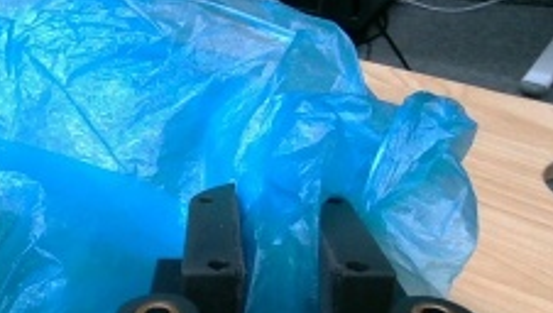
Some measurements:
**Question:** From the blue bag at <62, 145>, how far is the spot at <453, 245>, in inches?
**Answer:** 3.5in

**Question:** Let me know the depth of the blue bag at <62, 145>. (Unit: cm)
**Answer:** 11.4cm

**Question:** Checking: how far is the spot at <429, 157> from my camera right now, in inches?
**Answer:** 4.7in

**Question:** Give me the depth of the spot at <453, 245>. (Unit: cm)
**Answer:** 11.8cm

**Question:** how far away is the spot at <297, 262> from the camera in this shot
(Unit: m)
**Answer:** 0.091m

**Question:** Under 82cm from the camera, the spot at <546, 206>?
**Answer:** yes

